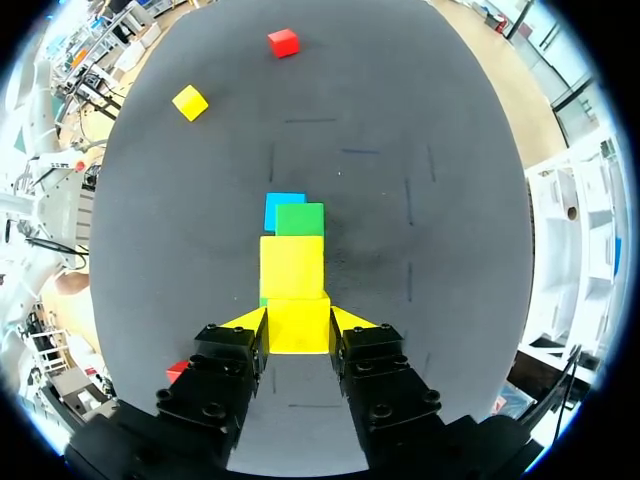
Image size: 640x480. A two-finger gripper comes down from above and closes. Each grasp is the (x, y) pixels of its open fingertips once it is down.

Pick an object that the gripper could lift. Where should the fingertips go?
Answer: [[178, 121], [209, 92]]

